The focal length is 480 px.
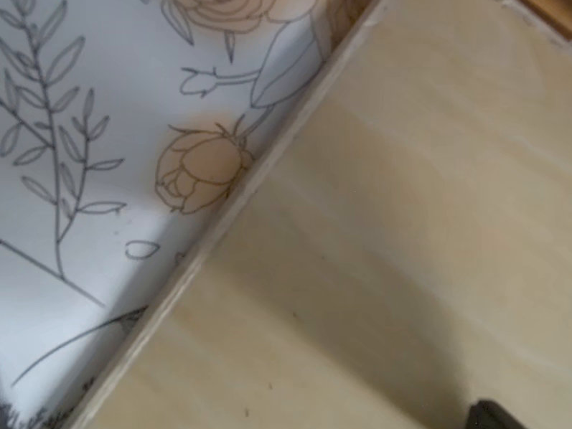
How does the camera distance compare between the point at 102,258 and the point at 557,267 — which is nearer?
the point at 102,258

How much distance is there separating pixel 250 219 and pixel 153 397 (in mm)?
41

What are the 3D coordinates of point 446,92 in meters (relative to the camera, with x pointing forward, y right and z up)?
(0.109, 0.035, 0.026)

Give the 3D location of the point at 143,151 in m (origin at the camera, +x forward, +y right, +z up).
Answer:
(0.095, -0.029, 0.012)

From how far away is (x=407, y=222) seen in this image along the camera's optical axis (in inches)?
4.42

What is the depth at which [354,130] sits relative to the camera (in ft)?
0.350

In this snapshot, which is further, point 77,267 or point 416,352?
point 416,352

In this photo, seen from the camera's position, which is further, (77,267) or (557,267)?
(557,267)

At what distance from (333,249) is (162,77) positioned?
0.166 feet

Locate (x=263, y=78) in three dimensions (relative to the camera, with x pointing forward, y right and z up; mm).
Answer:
(101, -5, 28)

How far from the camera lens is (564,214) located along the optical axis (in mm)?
118

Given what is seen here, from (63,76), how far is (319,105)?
52 millimetres

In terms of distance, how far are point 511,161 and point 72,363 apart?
0.104 meters

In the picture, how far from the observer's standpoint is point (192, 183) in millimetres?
102

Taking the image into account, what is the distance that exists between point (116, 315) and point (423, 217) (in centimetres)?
7.0

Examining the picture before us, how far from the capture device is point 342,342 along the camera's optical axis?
114 millimetres

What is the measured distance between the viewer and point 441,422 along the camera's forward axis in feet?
0.402

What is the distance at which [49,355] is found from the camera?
0.099m

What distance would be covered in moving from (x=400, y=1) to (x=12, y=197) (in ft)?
0.289

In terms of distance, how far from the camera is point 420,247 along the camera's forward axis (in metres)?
0.114

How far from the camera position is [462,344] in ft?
0.390
